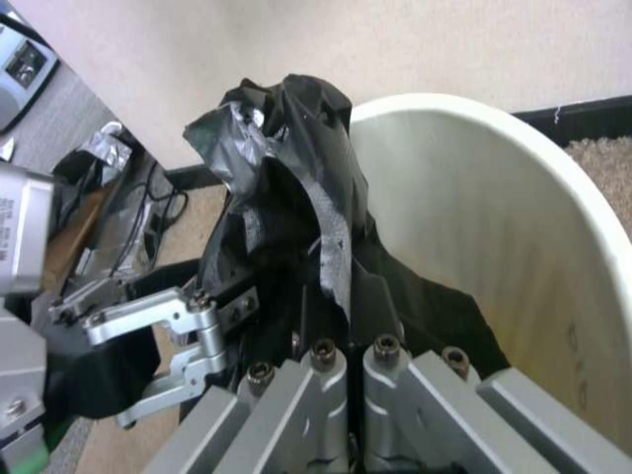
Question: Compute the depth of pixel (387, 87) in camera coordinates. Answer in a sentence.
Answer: In camera coordinates, pixel (387, 87) has a depth of 49.0cm.

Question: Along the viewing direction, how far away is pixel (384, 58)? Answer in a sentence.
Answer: From the viewpoint of this photo, pixel (384, 58) is 45.6cm away.

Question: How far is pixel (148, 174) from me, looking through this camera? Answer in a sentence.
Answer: Pixel (148, 174) is at a depth of 88.1cm.

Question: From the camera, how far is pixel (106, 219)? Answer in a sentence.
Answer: The image puts pixel (106, 219) at a depth of 85.1cm.

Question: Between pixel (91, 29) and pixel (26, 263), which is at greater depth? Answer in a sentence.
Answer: Of pixel (91, 29) and pixel (26, 263), the one sitting further away is pixel (91, 29).

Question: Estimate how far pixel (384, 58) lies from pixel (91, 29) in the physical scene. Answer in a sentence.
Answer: Pixel (91, 29) and pixel (384, 58) are 48.1cm apart.

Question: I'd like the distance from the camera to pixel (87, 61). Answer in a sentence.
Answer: The distance from the camera to pixel (87, 61) comes out to 58.3cm.

